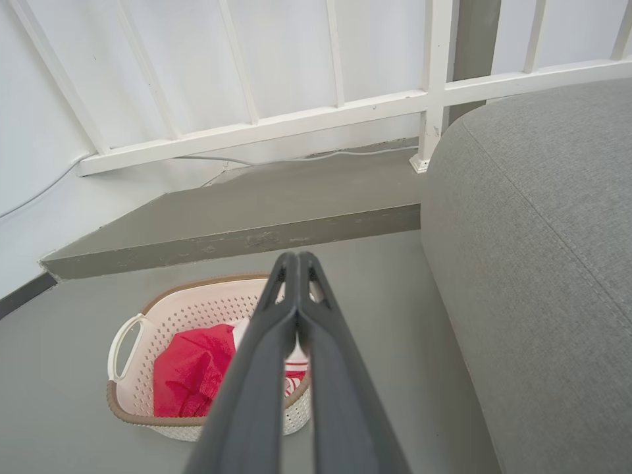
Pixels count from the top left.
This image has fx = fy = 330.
Work out how far the point at (627,444) is from the camera's viewpoint. ~17.9cm
Work out how far the point at (45,279) is from the camera's viewpoint. ~76.9cm
what is distance of the point at (156,194) to the camera ~91.6cm
Is the point at (394,90) at a shallower depth than the point at (529,64)? Answer yes or no. No
Give me the direct distance from the point at (529,64) to the point at (387,120). ~35.3cm
For this image, determine the depth of the point at (395,151). ~89.4cm
